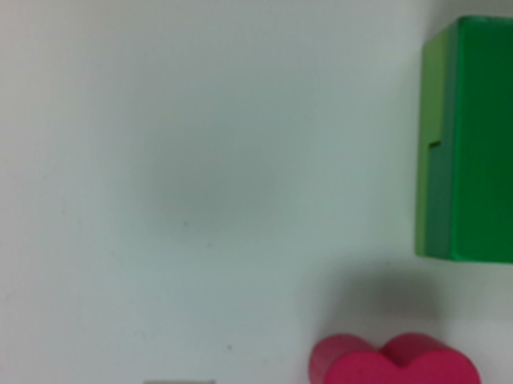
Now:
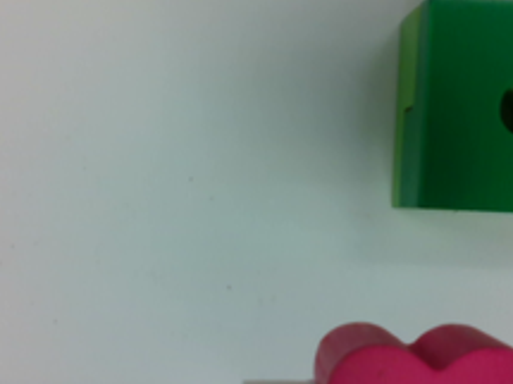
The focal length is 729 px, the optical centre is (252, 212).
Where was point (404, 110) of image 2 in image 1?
[429, 146]
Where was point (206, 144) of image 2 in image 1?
[203, 186]
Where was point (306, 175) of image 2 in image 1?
[317, 220]
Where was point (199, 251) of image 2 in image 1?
[196, 308]
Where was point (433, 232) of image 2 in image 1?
[462, 283]
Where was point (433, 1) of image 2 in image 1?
[463, 23]
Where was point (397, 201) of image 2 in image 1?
[421, 249]
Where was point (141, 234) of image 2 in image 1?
[130, 290]
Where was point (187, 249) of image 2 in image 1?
[182, 306]
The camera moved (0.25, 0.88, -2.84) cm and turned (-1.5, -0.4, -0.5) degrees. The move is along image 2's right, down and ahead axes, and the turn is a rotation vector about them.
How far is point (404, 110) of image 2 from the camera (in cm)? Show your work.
In image 1: (429, 146)
Lens distortion: small
With the camera's turn undone = (429, 146) rotated by (1.5, 0.4, 0.5) degrees = (436, 128)
Parallax in x = 436 - 404 = 32 px
Pixels from centre = 436 - 252 = 184 px
Depth = (focal length × move right - pixels from centre × move ahead) / parallax = (729 × 0.25 - 184 × (-2.84)) / 32 = (182.25 - (-522.56)) / 32 = 704.81 / 32 = 22.0 cm
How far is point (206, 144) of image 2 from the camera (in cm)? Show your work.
In image 1: (203, 186)
Lens distortion: small
With the camera's turn undone = (203, 186) rotated by (1.5, 0.4, 0.5) degrees = (208, 166)
Parallax in y = 166 - 144 = 22 px
Pixels from centre = 166 - 212 = -46 px
Depth = (focal length × move down - pixels from centre × move ahead) / parallax = (729 × 0.88 - (-46) × (-2.84)) / 22 = (641.52 - 130.64) / 22 = 510.88 / 22 = 23.2 cm
